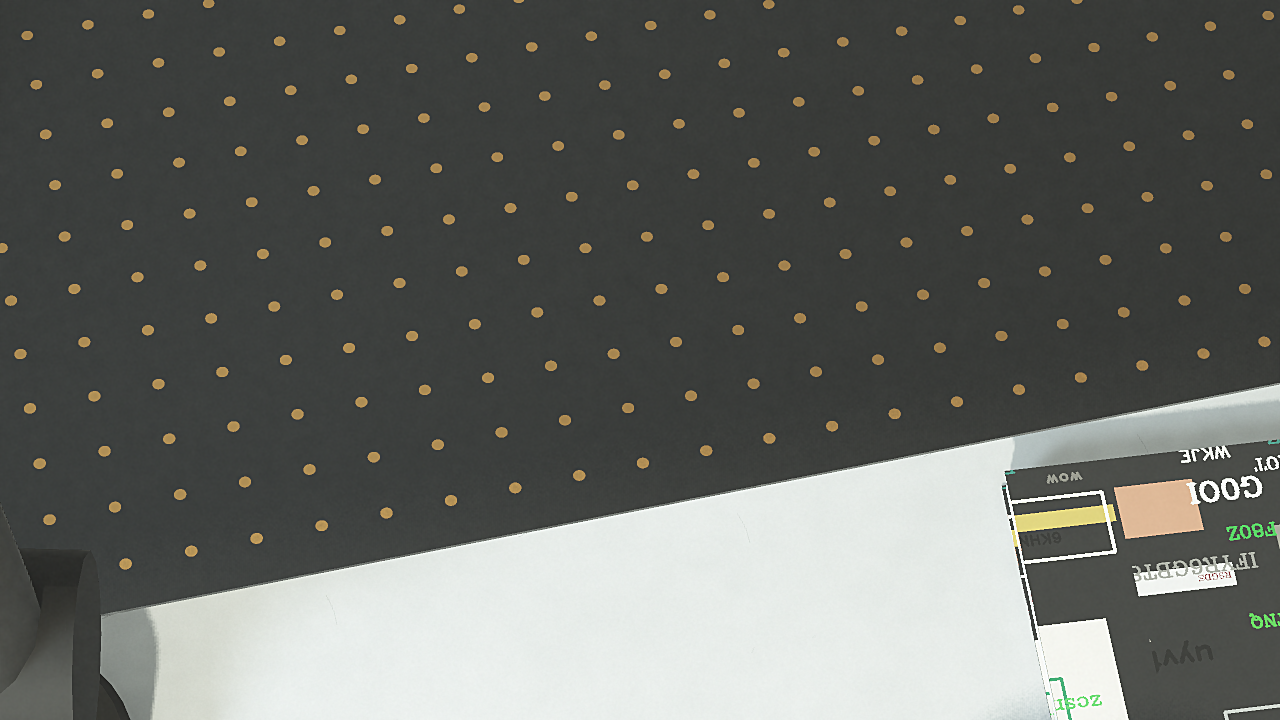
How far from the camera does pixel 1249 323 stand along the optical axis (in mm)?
2678

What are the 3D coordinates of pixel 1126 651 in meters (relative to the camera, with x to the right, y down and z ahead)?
(0.203, 0.122, 1.614)

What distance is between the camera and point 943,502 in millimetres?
1665

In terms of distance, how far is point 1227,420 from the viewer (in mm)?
1688

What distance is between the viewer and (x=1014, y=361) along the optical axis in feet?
8.725

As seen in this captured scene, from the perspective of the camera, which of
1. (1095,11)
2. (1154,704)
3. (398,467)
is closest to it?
(1154,704)

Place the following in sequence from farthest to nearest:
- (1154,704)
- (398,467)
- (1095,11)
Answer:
1. (1095,11)
2. (398,467)
3. (1154,704)

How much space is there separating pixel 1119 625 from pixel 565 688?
233mm

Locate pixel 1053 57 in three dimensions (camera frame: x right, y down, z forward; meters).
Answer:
(0.298, -0.218, 2.791)

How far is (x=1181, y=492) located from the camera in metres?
1.653

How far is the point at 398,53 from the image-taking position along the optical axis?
278.4 centimetres

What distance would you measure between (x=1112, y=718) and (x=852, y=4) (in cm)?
128.2

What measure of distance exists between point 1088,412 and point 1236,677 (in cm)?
103.7

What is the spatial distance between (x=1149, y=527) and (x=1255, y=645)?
0.226ft

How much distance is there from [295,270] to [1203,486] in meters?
1.145

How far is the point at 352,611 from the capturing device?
1633mm

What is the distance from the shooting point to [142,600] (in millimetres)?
2554

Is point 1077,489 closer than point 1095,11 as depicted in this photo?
Yes

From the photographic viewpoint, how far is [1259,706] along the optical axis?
1.602 metres

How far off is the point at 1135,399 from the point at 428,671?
3.663ft

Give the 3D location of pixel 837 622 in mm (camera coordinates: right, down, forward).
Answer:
(83, 111, 1634)
